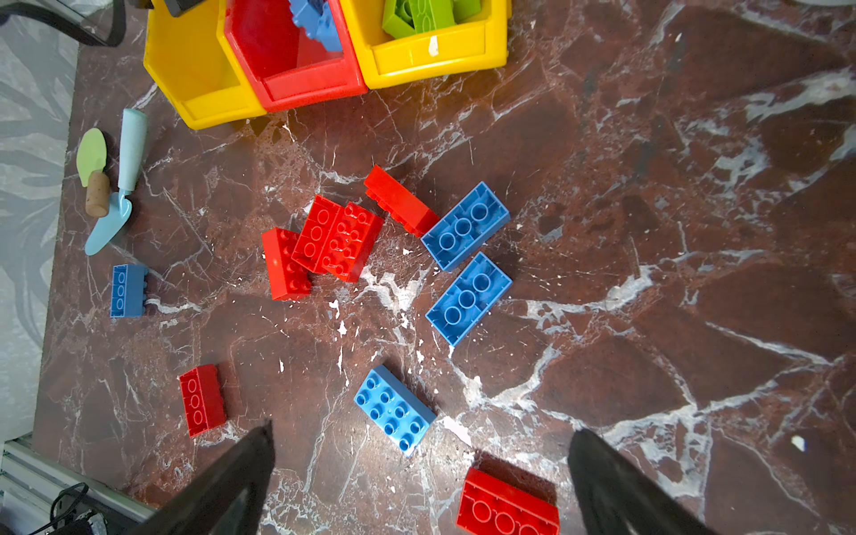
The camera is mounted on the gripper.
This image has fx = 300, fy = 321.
depth check: moving the loose blue brick at 393,407 to the toy trowel, does it go closer to the camera or farther from it? Answer: farther
To bring the loose blue brick at 393,407 to the toy trowel, should the robot move it toward the left or the right side of the image? Answer: left
Would the loose blue brick at 393,407 be narrow enough to fit between fingers spread 1.9 centimetres apart? Return a boolean. Answer: false
